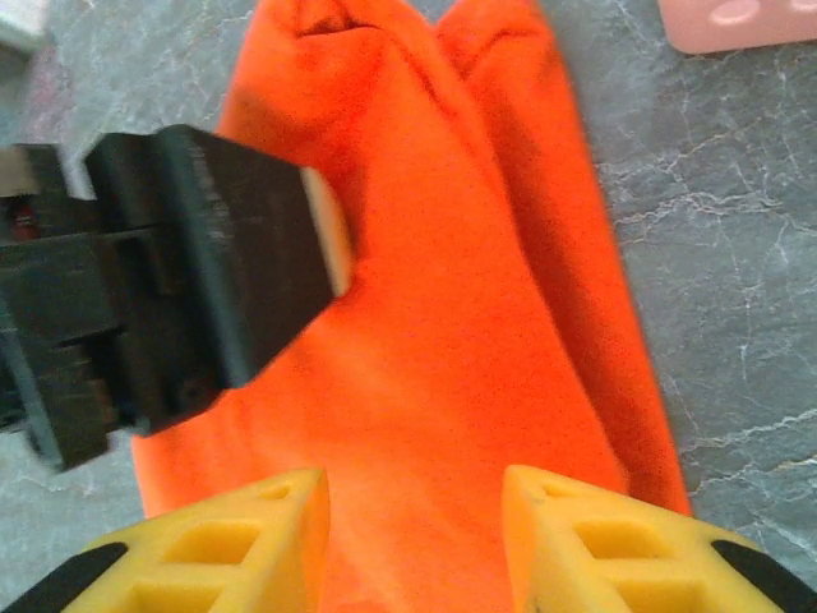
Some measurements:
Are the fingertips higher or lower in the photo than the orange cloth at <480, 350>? lower
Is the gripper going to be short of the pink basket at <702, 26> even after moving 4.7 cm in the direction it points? yes
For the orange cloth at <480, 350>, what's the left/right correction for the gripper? 0.8 in right
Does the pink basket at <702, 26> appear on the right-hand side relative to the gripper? yes
